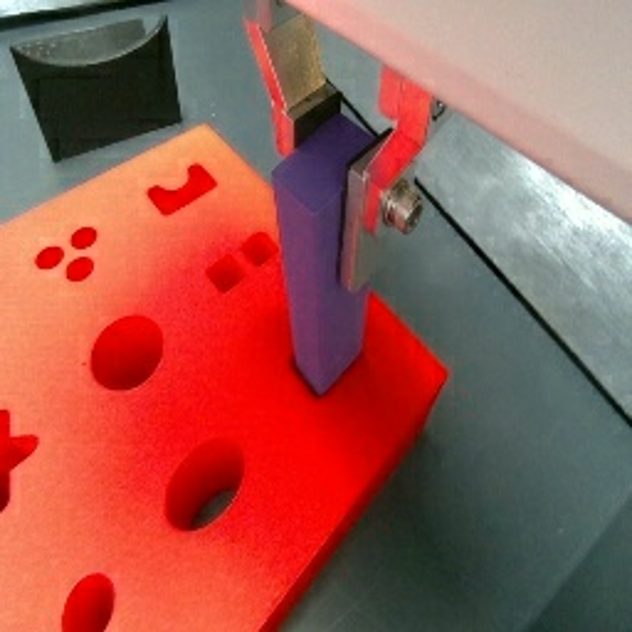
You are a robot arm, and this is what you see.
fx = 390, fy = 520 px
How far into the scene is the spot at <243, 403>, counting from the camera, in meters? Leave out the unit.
0.187
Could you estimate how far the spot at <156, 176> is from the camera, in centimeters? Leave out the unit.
26.3
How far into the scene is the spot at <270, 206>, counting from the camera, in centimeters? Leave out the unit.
25.7
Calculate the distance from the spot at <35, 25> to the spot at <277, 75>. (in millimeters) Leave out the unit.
511
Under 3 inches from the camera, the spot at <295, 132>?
No.
